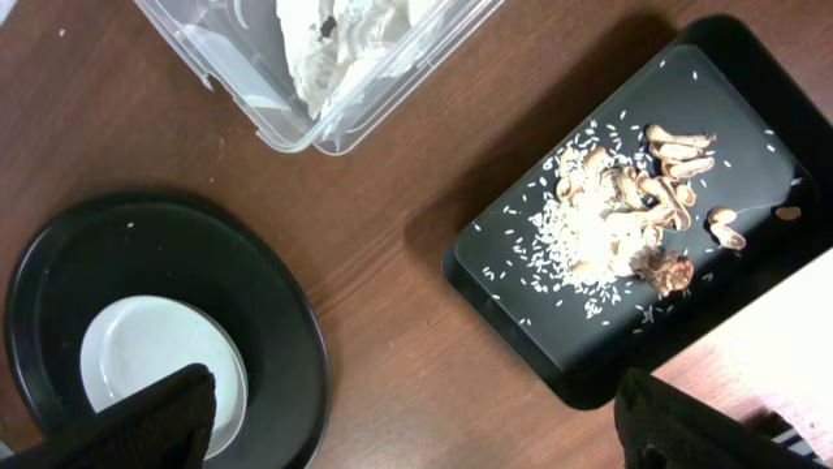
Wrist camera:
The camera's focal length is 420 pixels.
Along the gripper's pointing direction, the round black tray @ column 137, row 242 lies ahead of the fingertips by 30.7 cm.
I need to move sideways to line up with the round black tray, and the move is 28.0 cm left.
